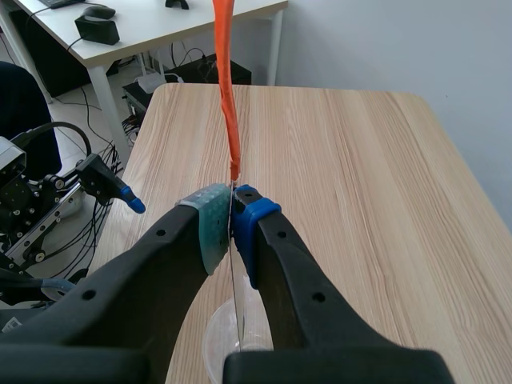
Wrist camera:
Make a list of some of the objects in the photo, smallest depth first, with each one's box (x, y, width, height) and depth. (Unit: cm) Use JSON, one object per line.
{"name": "clear plastic cup", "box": [202, 277, 71, 107], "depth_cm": 35.5}
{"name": "black electronic device", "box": [75, 6, 45, 39], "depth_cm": 76.5}
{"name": "white desk", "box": [0, 0, 288, 165], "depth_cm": 87.6}
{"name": "black electronic device", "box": [122, 54, 130, 71], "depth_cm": 122.7}

